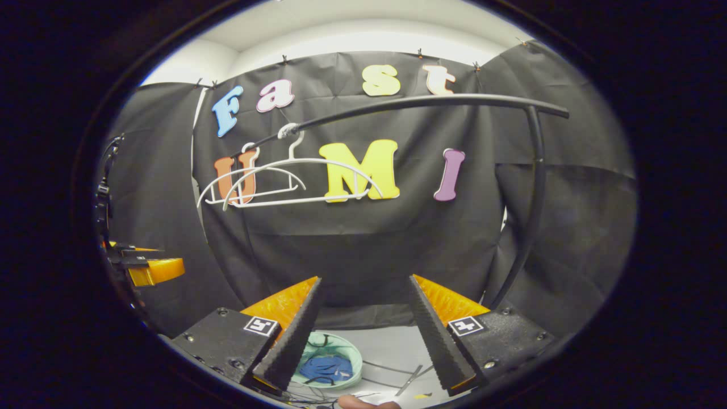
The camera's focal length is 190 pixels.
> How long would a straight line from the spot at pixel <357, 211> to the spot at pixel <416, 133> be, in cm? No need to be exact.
51 cm.
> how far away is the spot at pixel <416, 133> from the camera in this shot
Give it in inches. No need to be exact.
30 in.
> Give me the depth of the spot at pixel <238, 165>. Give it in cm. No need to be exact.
77 cm.
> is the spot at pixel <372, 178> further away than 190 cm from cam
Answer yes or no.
No.
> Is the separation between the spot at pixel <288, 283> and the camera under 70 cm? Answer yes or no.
No.
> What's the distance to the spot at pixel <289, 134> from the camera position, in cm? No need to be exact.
35 cm.
